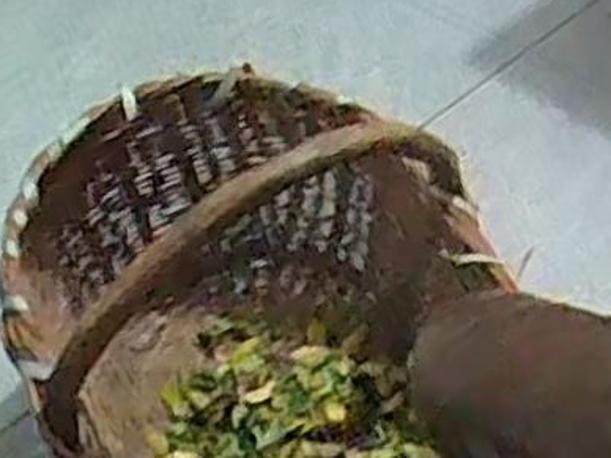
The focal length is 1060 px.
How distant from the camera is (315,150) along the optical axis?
646 mm

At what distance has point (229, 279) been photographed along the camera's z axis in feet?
3.185

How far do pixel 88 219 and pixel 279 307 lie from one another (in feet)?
0.608

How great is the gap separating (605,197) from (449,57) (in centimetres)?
29.6

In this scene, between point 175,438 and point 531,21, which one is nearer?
point 175,438

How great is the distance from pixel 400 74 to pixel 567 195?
255 mm

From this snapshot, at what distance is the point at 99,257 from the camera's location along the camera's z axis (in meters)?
0.953

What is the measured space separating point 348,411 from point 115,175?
277 millimetres

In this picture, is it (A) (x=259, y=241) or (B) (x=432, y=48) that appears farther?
(B) (x=432, y=48)

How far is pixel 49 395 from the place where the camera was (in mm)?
719

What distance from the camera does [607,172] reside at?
1168 mm

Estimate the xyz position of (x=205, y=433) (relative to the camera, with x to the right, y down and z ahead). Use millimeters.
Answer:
(-81, 166, 870)

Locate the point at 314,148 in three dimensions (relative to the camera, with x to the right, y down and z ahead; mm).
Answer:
(5, -49, 646)

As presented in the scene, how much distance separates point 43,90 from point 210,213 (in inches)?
40.83

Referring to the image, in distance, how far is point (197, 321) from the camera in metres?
0.951

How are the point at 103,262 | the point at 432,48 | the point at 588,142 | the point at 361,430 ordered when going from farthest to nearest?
1. the point at 432,48
2. the point at 588,142
3. the point at 103,262
4. the point at 361,430

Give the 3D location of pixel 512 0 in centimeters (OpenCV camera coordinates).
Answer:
(30.0, -33.1, 152.2)

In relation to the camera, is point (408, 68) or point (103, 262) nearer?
point (103, 262)

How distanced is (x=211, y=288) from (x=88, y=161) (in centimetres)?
17.4

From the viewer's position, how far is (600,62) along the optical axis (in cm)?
129.4

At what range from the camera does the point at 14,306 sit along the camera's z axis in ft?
2.454

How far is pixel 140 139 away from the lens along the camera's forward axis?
2.912 feet

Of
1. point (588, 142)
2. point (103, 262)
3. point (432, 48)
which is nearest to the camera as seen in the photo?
point (103, 262)
